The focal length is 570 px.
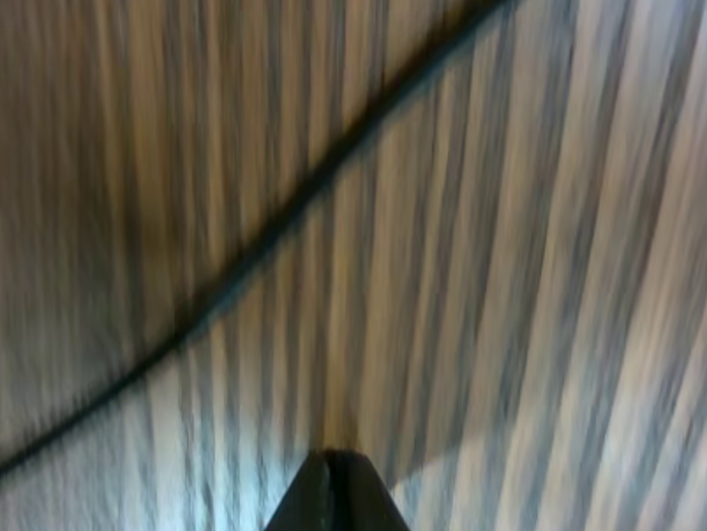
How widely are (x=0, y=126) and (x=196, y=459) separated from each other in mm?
59

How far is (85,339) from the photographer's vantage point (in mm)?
88

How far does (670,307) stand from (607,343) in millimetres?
11

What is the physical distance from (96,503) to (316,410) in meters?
0.04

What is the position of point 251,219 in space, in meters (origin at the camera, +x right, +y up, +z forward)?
(-0.015, 0.007, 0.082)

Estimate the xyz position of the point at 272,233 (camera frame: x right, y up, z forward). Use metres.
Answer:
(-0.012, 0.005, 0.083)

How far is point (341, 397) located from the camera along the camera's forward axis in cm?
9.1

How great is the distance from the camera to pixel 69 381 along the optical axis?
9.0 centimetres

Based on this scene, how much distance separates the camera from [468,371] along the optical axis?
0.296 ft

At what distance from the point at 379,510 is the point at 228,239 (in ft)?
0.14

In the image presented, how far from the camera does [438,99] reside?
0.08 m

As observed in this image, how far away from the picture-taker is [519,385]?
0.09 m

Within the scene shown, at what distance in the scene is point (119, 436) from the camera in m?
0.09

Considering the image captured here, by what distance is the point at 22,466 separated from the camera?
95mm

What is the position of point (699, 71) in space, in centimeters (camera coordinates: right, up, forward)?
(4.6, 2.6, 7.7)

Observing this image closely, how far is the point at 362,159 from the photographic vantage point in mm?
80

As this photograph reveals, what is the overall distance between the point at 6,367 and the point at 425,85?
7.8 cm

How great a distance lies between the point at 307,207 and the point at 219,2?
0.03m
